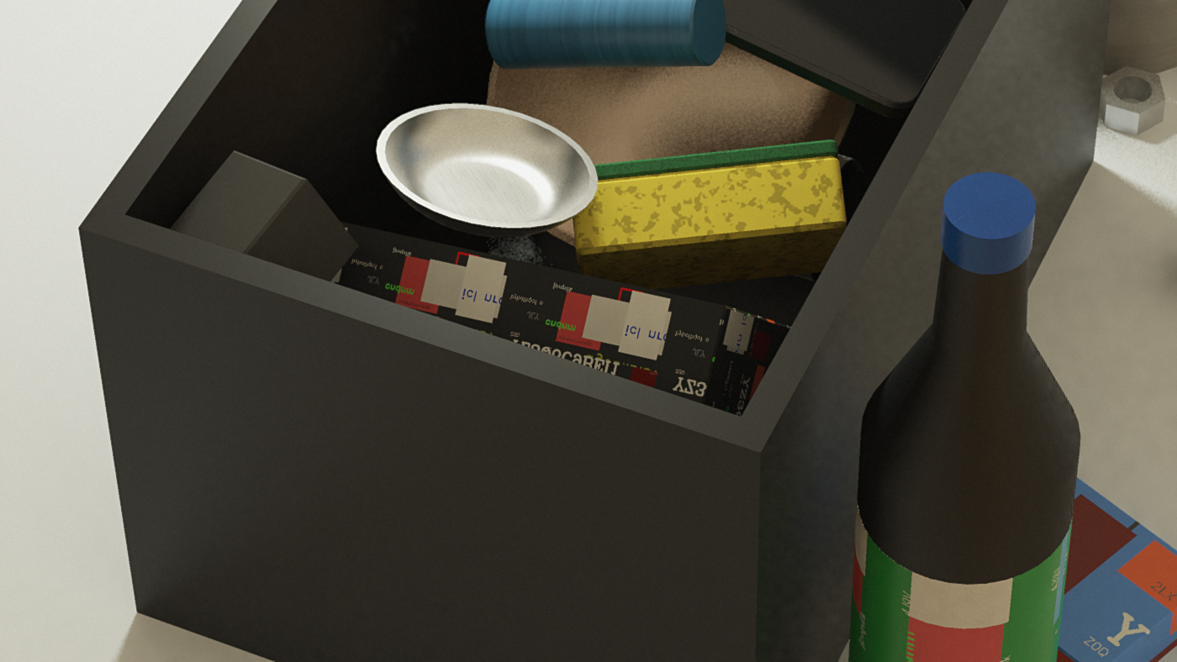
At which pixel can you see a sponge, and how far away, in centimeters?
(713, 217), 158.4 centimeters

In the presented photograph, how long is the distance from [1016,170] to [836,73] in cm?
8.7

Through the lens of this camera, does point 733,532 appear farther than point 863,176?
No

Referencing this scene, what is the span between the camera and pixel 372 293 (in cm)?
154.6

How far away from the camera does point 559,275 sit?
1.516 meters

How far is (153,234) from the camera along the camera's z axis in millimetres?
1484

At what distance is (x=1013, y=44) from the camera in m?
1.588

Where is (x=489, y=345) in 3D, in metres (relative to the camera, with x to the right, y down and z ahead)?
(-0.034, 0.005, 1.447)

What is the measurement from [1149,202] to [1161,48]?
80 millimetres

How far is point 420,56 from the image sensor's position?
5.658 ft

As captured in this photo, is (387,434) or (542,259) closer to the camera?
(387,434)

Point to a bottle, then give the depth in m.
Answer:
[968, 461], 1.428 m

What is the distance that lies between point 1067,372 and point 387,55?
1.004ft

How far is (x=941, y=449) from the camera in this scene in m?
1.429

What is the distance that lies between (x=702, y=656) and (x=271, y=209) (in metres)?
0.222

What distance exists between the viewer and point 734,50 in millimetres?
1739

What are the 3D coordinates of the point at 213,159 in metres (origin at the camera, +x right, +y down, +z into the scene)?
(-0.138, -0.063, 1.552)

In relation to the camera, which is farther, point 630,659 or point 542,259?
point 542,259

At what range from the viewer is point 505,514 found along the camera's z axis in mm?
1501
